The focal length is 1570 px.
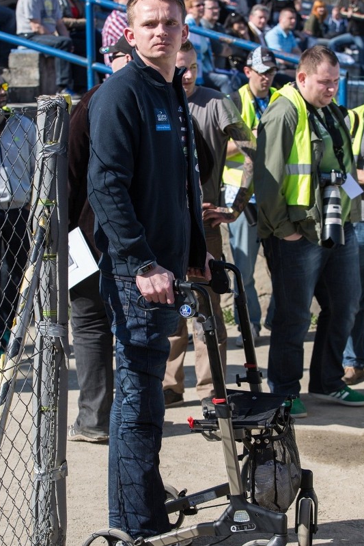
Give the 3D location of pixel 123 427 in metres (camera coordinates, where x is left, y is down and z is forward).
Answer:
(0.22, 0.59, 5.97)

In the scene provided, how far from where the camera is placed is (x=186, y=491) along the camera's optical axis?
672 centimetres

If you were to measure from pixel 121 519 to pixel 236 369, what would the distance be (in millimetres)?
5770

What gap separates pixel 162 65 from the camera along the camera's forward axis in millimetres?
5983

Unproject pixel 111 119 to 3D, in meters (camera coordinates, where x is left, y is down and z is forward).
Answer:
(0.25, -0.55, 5.62)

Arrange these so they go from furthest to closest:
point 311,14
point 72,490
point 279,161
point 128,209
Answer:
point 311,14 > point 279,161 > point 72,490 > point 128,209

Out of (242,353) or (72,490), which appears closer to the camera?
(72,490)

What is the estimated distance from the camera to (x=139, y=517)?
235 inches

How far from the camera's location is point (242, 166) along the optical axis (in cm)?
1101

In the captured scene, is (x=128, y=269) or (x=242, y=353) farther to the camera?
(x=242, y=353)

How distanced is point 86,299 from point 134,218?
2.85 meters

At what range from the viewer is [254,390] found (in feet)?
22.1

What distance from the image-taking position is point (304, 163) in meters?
9.15

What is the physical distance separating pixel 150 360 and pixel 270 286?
8.53m

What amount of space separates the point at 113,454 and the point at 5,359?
2.28 ft

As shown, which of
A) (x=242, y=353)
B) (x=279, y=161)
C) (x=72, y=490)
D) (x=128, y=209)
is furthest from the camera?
(x=242, y=353)

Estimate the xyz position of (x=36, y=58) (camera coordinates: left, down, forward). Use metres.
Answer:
(1.68, -2.48, 18.08)

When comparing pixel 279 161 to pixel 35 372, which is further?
pixel 279 161

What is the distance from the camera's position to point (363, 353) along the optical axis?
11449mm

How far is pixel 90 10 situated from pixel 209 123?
25.7ft

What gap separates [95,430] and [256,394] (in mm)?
2408

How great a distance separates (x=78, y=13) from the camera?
71.6 feet

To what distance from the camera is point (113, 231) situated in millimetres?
5652
